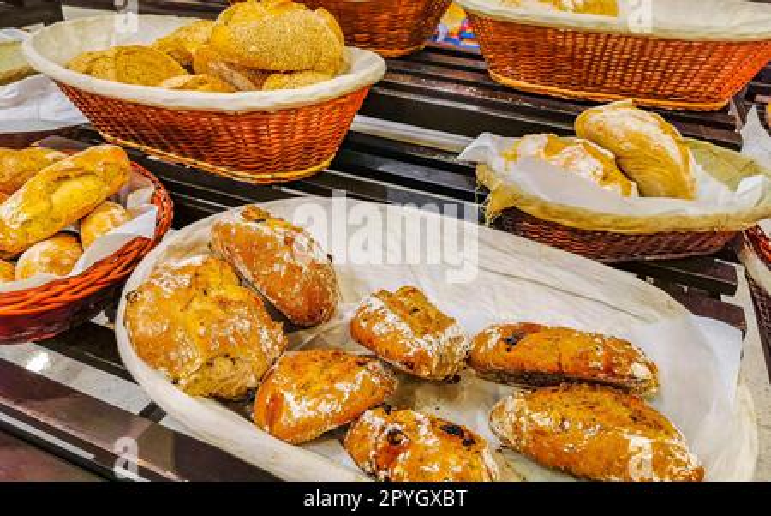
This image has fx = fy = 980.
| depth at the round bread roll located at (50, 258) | 92.0 centimeters. |
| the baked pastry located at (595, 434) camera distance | 76.5 centimeters. |
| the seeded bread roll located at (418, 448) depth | 74.9 centimeters. |
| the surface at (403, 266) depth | 100.3 centimeters. |
